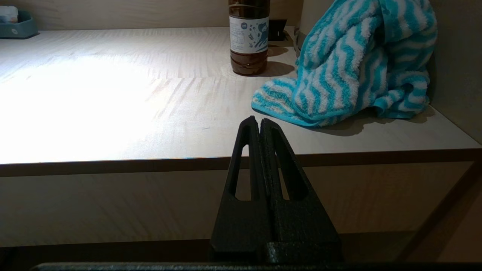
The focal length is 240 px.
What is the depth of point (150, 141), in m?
0.29
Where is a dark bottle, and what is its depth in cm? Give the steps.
Pixel: (250, 40)
Endpoints: (230, 37), (267, 37)
Span in pixels = 267 - 230 = 37 px
True span ≈ 6.1 cm
Depth = focal length · true span / span in pixels = 240 · 6.1 / 37 = 39.6 cm
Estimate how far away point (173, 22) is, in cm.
66.5
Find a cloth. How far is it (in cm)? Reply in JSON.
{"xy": [367, 50], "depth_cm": 28.9}
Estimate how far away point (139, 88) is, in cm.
39.4
